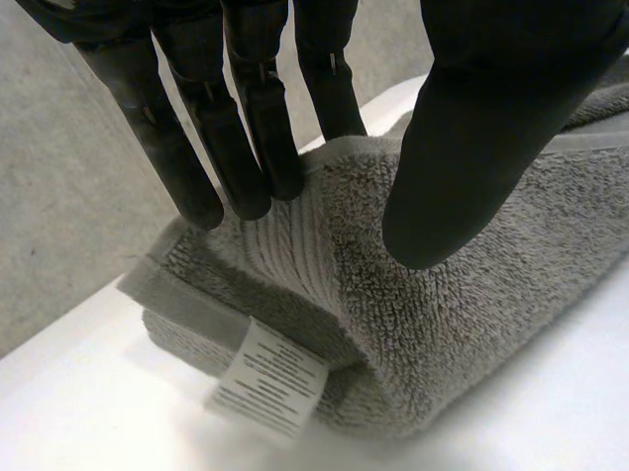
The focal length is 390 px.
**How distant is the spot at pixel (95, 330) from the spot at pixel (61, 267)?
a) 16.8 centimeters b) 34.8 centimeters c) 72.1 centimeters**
a

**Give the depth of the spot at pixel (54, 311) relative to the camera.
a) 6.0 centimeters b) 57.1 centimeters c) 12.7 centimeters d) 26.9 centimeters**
b

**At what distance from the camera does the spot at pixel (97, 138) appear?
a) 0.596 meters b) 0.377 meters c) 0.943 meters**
a

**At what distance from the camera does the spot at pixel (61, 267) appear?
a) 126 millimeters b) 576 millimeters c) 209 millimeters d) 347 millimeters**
b

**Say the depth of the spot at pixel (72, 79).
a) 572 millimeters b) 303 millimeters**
a

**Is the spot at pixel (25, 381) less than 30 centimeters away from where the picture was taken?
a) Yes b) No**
b

